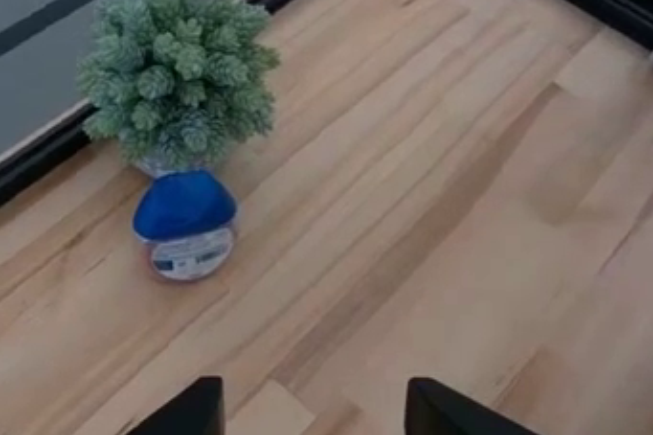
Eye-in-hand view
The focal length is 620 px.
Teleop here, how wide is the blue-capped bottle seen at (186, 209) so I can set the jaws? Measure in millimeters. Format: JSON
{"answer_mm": 67}
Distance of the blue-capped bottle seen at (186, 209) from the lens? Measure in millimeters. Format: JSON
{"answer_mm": 404}
